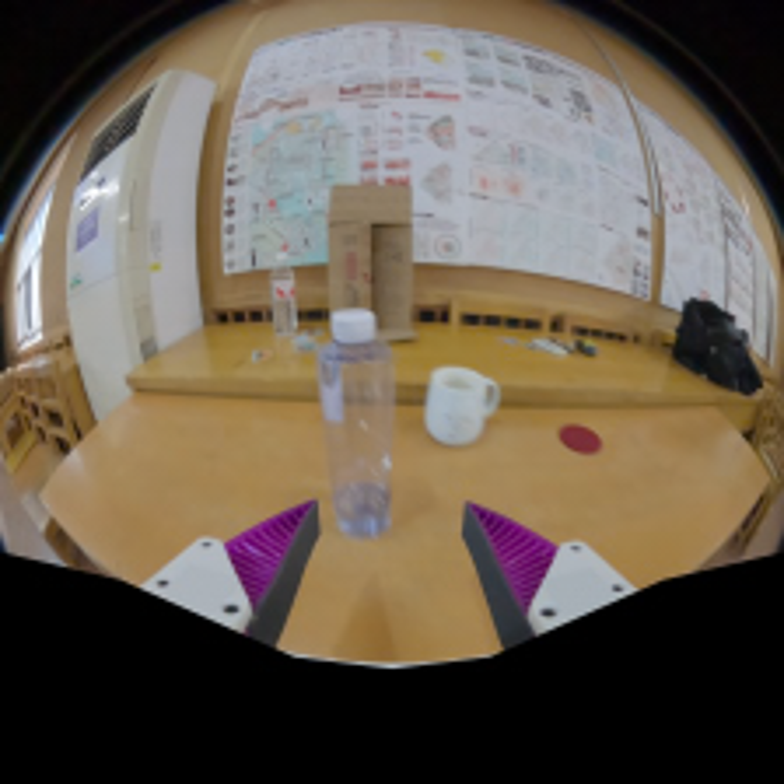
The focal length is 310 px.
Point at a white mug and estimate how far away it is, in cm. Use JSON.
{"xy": [460, 404], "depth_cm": 42.5}
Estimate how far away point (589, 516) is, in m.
0.315
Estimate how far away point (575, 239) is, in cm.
82.4
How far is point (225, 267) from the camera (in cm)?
91.5
